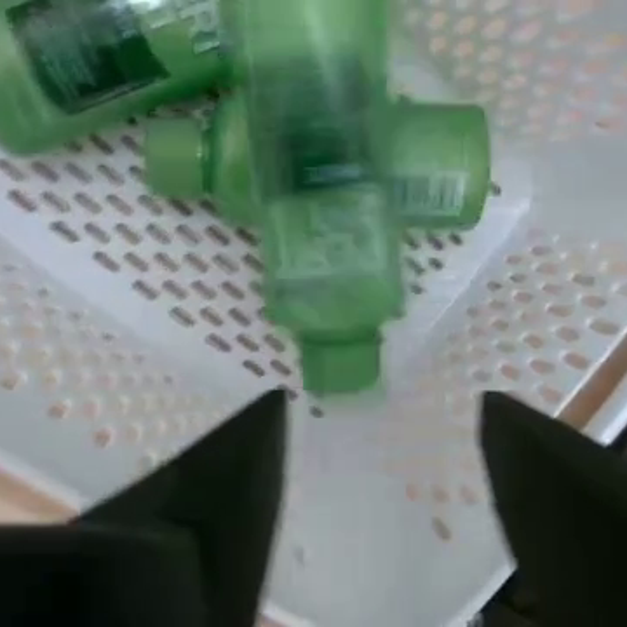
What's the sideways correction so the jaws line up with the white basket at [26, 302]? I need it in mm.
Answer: 90 mm to the left.
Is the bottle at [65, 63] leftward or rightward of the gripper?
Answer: Hmm, left.
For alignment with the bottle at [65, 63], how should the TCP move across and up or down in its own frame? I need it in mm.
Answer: It's 74 mm to the left and 66 mm up.
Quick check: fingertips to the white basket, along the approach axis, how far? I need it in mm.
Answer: The white basket: 43 mm.
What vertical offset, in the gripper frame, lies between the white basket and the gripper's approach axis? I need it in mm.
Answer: Should be 8 mm up.
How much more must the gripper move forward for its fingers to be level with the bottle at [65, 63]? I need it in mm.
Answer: That'd be 51 mm.
